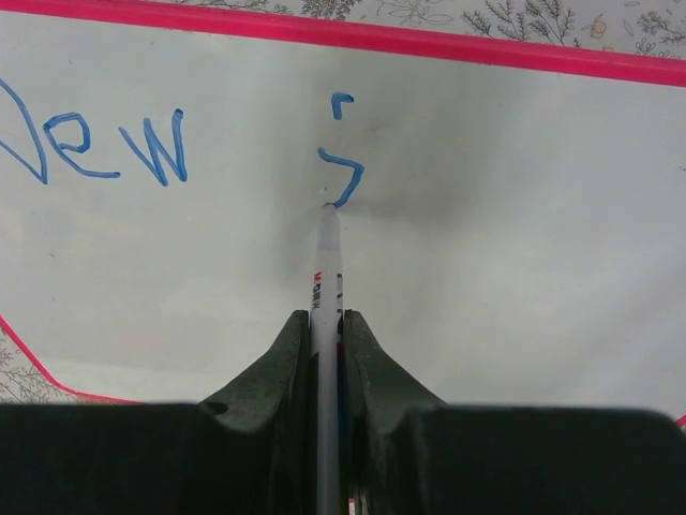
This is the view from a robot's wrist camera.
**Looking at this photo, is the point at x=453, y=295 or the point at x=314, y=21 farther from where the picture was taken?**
point at x=453, y=295

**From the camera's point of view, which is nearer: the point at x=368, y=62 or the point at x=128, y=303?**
point at x=368, y=62

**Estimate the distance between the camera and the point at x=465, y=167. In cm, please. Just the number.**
15.9

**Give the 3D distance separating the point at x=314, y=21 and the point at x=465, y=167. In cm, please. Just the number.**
6.7

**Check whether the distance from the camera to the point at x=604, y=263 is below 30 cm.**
Yes

